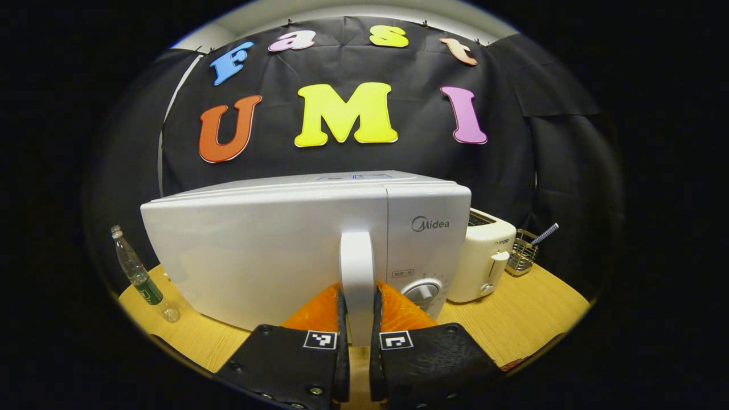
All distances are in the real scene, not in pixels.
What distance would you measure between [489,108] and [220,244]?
916mm

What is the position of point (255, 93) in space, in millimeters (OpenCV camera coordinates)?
(-417, -504, 476)

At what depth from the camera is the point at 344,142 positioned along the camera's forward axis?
56.9 cm

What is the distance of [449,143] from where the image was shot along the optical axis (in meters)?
0.569

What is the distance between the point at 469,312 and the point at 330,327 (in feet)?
0.923

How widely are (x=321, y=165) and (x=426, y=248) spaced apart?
51.8 centimetres

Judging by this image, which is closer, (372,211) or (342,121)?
(372,211)

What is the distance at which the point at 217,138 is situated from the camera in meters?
0.484

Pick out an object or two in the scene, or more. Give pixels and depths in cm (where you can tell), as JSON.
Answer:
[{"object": "microwave", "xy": [297, 239], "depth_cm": 12.1}, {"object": "small wire basket", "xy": [521, 257]}, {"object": "wooden table", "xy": [530, 319]}, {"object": "clear bottle", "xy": [136, 273]}, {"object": "white toaster", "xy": [480, 258], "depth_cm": 21.1}]

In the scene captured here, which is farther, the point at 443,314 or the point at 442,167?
the point at 442,167

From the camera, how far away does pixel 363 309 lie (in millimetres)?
103

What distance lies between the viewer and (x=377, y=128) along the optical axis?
566 mm

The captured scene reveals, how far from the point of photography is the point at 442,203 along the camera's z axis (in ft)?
0.403

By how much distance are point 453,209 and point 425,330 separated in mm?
97

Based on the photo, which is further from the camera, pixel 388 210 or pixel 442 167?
pixel 442 167

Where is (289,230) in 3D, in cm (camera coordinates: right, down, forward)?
(-5.1, 1.9, 11.8)

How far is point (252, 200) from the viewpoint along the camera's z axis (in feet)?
0.370

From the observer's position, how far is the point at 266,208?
0.114m
